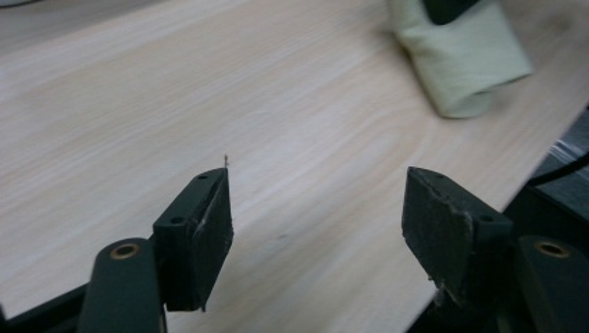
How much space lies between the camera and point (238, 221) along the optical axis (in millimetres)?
128

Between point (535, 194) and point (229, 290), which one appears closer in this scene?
point (229, 290)

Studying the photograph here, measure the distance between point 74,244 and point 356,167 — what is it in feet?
0.404

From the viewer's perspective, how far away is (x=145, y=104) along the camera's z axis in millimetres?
148

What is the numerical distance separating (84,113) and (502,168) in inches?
8.38

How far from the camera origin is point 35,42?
15.6 cm

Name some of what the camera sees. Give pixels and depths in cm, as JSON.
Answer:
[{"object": "cloth", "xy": [461, 63], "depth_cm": 16.9}]

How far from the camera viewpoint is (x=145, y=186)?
0.423ft

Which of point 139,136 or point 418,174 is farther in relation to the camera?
point 139,136

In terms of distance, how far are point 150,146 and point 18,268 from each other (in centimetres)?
6.4

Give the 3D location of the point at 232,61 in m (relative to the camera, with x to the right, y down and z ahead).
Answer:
(-0.035, -0.059, 0.169)

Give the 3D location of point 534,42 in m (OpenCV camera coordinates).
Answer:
(0.175, -0.091, 0.218)

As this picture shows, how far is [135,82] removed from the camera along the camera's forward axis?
0.153m

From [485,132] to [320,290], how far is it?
0.429ft

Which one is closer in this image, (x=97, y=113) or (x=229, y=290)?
(x=229, y=290)

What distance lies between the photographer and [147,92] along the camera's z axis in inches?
5.96

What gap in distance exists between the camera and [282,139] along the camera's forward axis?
0.490 feet

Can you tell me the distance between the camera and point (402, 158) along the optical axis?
0.154m
